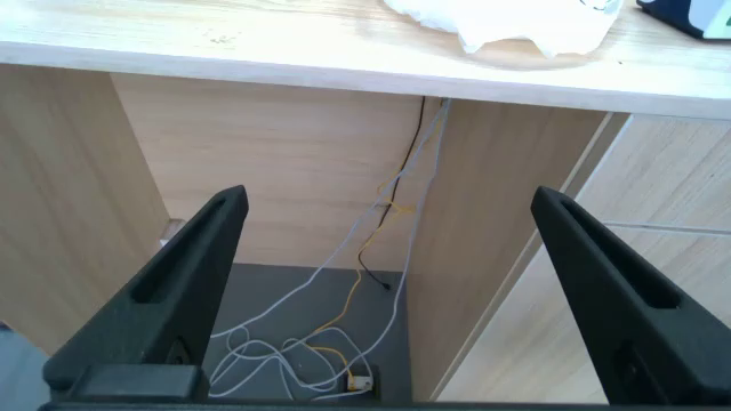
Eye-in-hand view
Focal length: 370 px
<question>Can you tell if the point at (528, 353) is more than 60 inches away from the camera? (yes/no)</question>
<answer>no</answer>
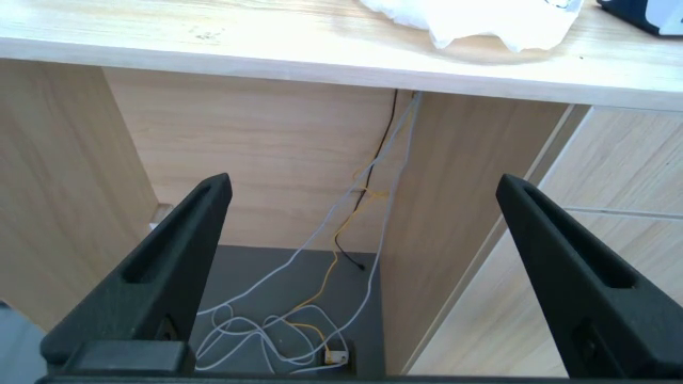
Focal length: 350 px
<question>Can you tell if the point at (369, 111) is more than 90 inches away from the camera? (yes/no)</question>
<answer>no</answer>
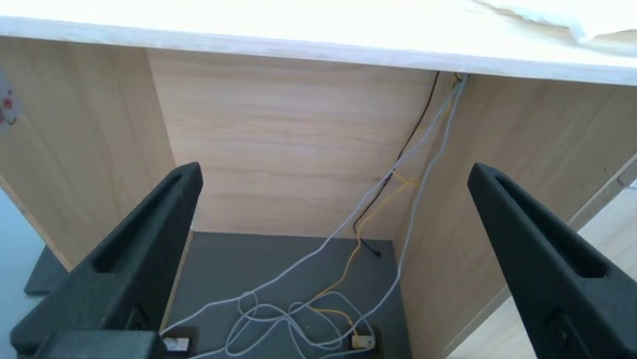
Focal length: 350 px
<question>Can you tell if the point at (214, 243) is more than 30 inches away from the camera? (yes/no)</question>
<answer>yes</answer>
